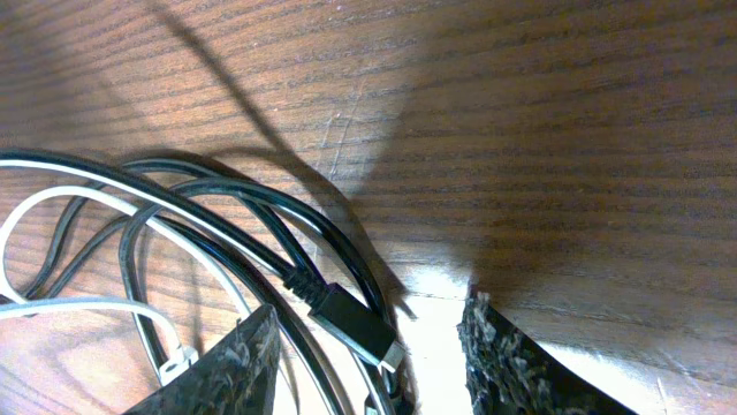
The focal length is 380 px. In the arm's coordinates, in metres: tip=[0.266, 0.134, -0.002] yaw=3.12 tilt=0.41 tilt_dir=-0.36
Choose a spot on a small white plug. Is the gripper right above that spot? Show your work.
Small white plug: at (173, 363)
Where the gripper would land: (367, 339)
Gap right in the picture ≈ -0.091 m
Gap up in the picture ≈ -0.047 m
Picture right, in the arm's axes = (cos(yaw), sin(yaw)) = (cos(3.12), sin(3.12)) = (-1.000, 0.022)
Picture up, in the arm's axes = (-sin(yaw), cos(yaw)) = (-0.022, -1.000)
Move = gap right * picture right + gap up * picture up = -0.091 * (-1.000, 0.022) + (-0.047) * (-0.022, -1.000) = (0.092, 0.045) m
Target = tip + move = (0.266, 0.134) + (0.092, 0.045) = (0.358, 0.179) m
Distance to move = sqrt(0.092^2 + 0.045^2) = 0.102 m
Lined up (within 0.02 m)? 0.102 >= 0.02, so no
